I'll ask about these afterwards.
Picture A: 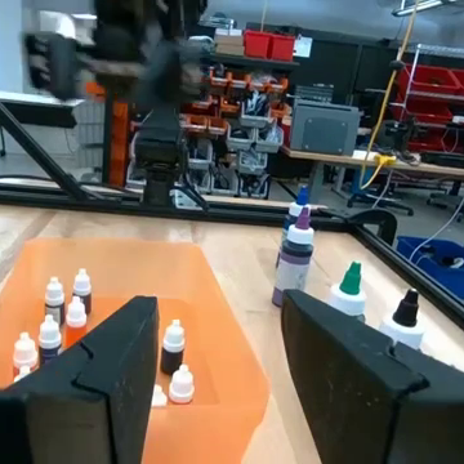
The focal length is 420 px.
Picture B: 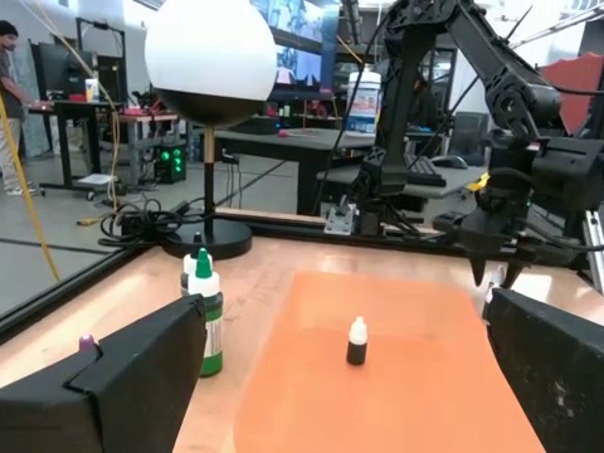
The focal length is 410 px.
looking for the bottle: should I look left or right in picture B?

left

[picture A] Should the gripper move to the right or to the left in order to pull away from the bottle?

left

